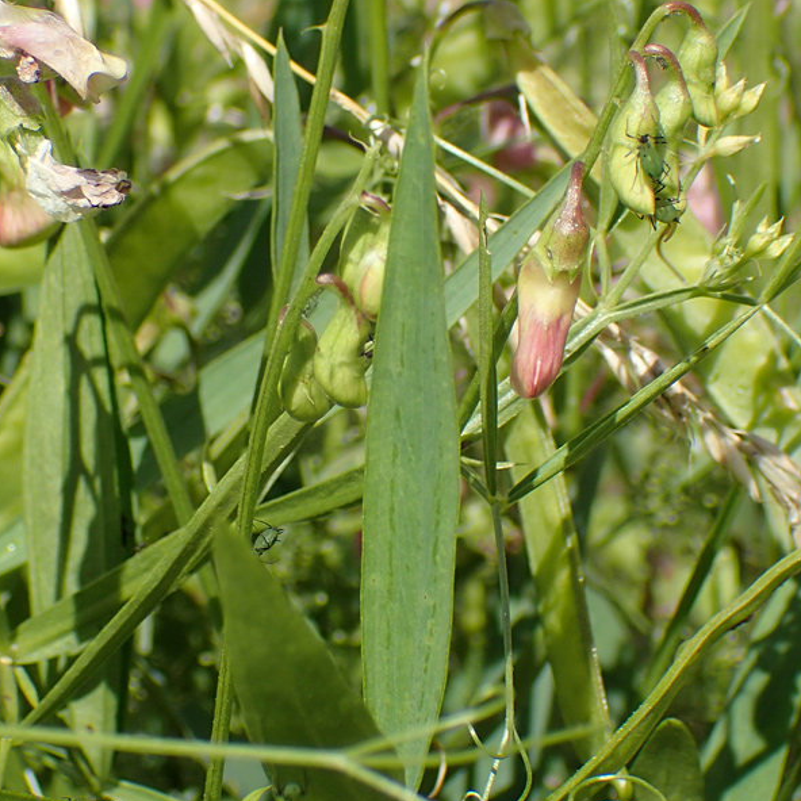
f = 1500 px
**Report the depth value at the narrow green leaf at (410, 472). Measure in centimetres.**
14.5 cm.

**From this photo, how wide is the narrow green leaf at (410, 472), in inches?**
0.3 in.

